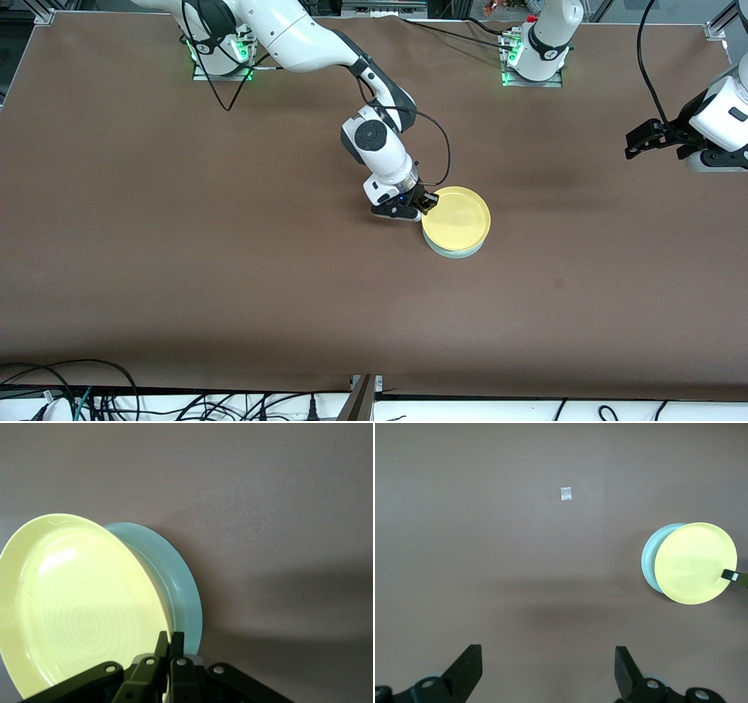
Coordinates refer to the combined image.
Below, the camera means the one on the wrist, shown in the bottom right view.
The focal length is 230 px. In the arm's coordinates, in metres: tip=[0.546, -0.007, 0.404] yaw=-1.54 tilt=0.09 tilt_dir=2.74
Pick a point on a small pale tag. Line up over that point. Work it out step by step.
Small pale tag: pixel (565, 493)
Going straight down, the gripper lands at: (565, 561)
Offset right in the picture ≈ 0.004 m
Offset up in the picture ≈ 0.167 m
Picture right, in the arm's axes = (cos(yaw), sin(yaw)) = (cos(-1.54), sin(-1.54)) = (0.031, -1.000)
Picture up, in the arm's axes = (-sin(yaw), cos(yaw)) = (1.000, 0.031)
Move = offset right × picture right + offset up × picture up = 0.004 × (0.031, -1.000) + 0.167 × (1.000, 0.031) = (0.167, 0.001) m
Target = tip + move = (0.546, -0.007) + (0.167, 0.001) = (0.713, -0.006) m
Length of the move = √(0.167² + 0.001²) = 0.167 m
Lined up before moving (within 0.02 m)? 0.167 ≥ 0.02, so no
